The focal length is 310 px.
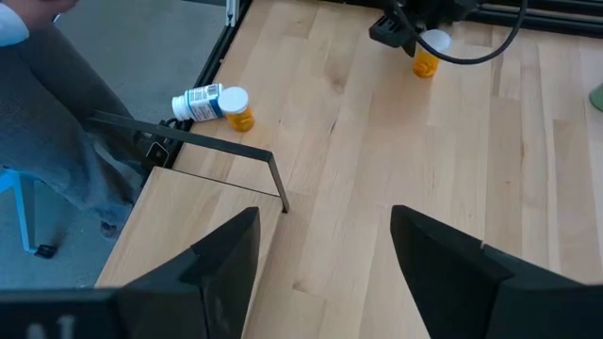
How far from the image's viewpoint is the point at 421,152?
0.47 metres

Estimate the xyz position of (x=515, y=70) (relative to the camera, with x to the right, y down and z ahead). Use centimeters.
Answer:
(37.2, -16.8, 51.7)

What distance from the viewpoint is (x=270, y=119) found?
20.06 inches

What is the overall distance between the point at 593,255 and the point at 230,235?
1.694 ft

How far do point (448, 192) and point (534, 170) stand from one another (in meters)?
0.13

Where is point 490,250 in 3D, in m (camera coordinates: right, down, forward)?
(0.043, 0.019, 0.068)

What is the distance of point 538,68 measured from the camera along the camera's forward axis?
20.30 inches

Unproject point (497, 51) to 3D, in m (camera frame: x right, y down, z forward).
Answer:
(0.333, -0.196, 0.505)

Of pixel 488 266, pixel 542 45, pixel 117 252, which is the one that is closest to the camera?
pixel 488 266

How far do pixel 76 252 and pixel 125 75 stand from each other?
902mm

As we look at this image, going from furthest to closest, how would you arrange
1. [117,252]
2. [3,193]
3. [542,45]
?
[3,193] > [542,45] > [117,252]

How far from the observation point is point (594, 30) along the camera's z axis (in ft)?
1.73

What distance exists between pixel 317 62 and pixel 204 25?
1.37 meters

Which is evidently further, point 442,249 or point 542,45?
point 542,45

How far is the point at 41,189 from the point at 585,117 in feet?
5.64

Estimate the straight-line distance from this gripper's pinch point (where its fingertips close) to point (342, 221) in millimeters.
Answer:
330

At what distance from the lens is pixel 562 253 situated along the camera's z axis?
15.54 inches

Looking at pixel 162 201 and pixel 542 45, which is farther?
pixel 542 45

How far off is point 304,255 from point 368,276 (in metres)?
0.09

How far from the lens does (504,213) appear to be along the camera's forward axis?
42.1 centimetres

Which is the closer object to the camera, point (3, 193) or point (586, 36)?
point (586, 36)

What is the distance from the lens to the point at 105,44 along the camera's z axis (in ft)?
5.42

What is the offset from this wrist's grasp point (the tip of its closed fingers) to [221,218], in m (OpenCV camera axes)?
(-0.113, 0.048, 0.287)

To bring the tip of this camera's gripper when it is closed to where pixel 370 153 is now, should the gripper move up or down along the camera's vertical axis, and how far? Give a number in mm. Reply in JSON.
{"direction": "up", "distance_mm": 40}

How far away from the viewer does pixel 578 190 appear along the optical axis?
426mm

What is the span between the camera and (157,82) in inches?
59.48

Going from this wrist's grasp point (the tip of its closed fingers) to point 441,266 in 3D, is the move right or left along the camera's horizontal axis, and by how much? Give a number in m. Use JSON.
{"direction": "right", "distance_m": 0.024}
